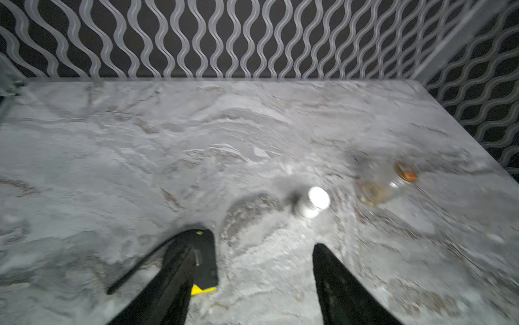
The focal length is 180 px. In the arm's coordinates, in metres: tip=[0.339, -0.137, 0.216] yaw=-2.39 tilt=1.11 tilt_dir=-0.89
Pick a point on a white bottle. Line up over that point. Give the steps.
White bottle: at (314, 201)
Going straight down, the gripper lands at: (233, 283)
Offset right in the image ≈ 0.107 m
Offset up in the image ≈ 0.089 m
Image right, in the arm's axes = (cos(yaw), sin(yaw)) = (cos(-2.39), sin(-2.39)) = (-0.731, -0.683)
Image up, in the arm's axes = (-sin(yaw), cos(yaw)) = (0.683, -0.731)
Move = offset right × image right + offset up × image up = 0.107 × (-0.731, -0.683) + 0.089 × (0.683, -0.731) = (-0.017, -0.138) m
Goal = tip + move = (0.339, -0.137) + (-0.017, -0.138) = (0.322, -0.275) m
Length of the move = √((-0.017)² + (-0.138)²) = 0.139 m
Lined up before the move (within 0.02 m)? 0.139 ≥ 0.02, so no
